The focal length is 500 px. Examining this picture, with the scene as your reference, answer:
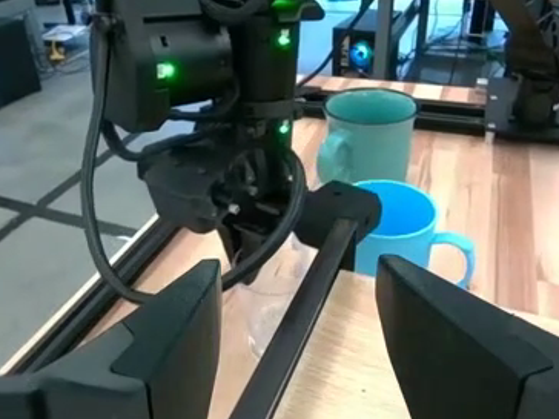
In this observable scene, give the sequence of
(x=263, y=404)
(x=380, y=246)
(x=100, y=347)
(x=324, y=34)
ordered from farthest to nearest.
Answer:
(x=324, y=34), (x=380, y=246), (x=263, y=404), (x=100, y=347)

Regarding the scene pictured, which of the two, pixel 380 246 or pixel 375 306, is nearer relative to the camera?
pixel 375 306

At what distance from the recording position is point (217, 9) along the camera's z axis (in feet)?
0.891

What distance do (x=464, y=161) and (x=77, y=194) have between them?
1.949 metres

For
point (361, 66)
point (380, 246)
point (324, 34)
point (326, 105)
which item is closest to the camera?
point (380, 246)

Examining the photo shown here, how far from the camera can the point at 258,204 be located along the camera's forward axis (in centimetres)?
34.4

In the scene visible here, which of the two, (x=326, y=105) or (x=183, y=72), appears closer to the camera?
(x=183, y=72)

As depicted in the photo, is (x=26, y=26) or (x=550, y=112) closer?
(x=550, y=112)

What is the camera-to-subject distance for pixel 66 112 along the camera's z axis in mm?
3019

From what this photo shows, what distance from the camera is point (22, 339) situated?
152.0cm

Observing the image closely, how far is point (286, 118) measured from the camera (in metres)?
0.331

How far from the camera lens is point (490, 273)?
1.583ft

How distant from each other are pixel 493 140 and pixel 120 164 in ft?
6.810

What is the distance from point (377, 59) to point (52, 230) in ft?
5.112

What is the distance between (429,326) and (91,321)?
0.412 m

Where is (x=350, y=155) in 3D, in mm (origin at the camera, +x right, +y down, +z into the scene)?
(80, -61, 569)

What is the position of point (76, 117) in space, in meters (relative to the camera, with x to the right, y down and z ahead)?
(-1.253, -0.567, 2.968)

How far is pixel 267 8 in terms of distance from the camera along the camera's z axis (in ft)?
0.932

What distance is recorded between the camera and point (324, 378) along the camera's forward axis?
0.699 ft

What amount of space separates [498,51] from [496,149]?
8.464 feet

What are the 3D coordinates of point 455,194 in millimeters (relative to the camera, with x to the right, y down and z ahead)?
(206, -19, 599)

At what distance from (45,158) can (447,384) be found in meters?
2.761

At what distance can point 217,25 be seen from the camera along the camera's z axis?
0.285 m
